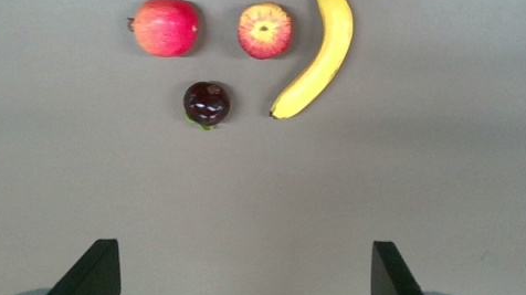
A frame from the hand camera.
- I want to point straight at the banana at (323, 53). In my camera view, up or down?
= up
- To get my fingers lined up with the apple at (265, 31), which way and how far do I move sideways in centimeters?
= right 0.2
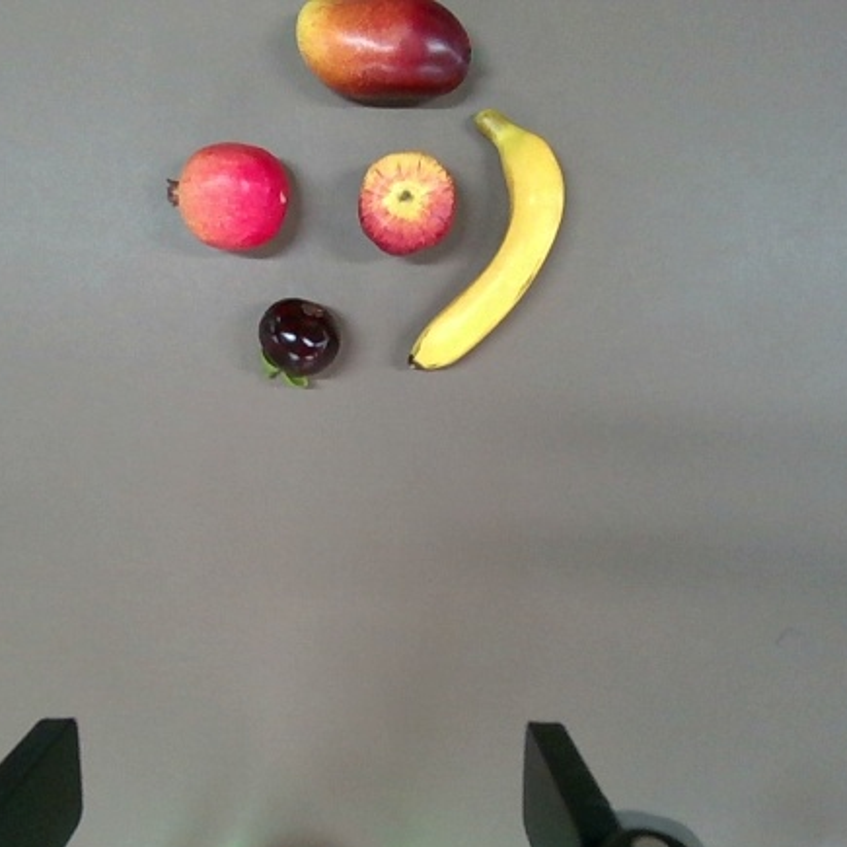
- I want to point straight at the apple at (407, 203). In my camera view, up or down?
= up
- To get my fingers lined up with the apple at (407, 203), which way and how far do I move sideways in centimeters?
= right 5.0
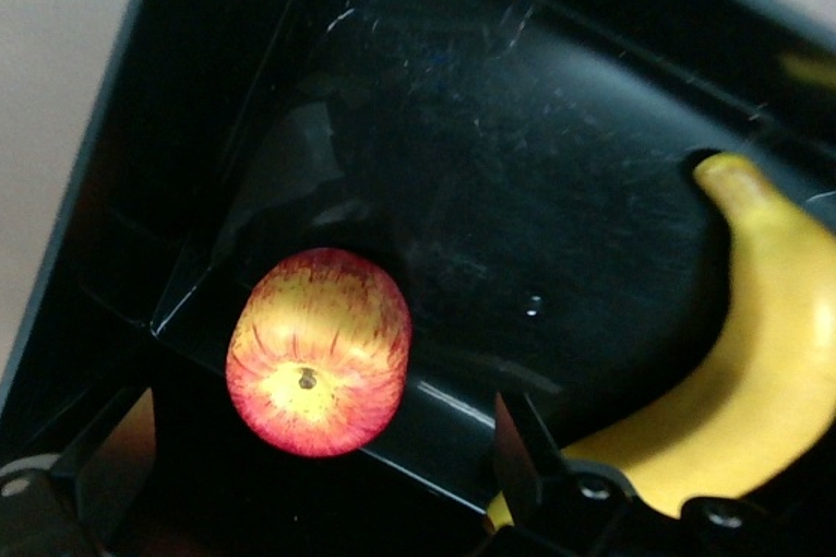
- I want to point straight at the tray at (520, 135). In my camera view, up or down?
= up
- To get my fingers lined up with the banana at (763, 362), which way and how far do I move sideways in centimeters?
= right 15.5
